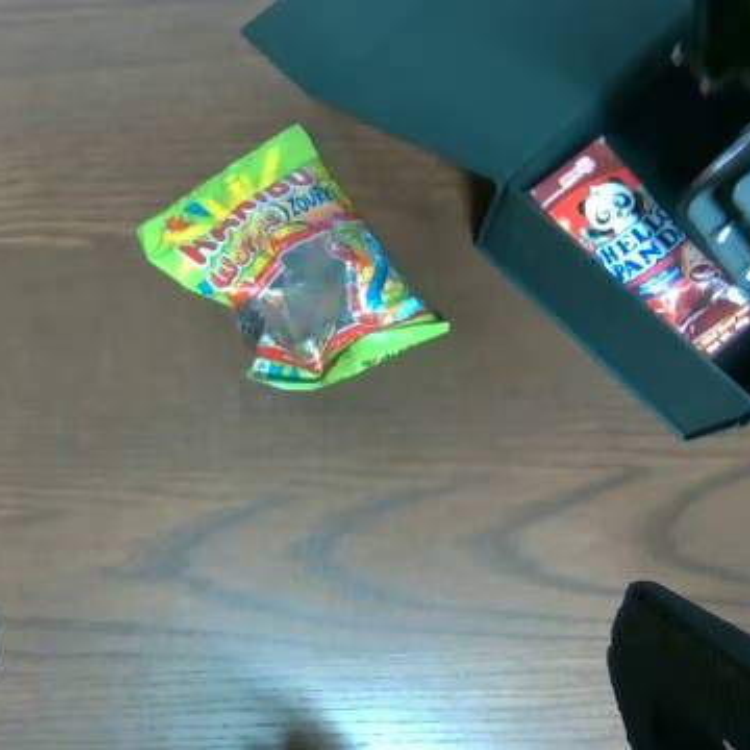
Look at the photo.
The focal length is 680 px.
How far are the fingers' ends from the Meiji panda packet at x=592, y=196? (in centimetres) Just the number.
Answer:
37.4
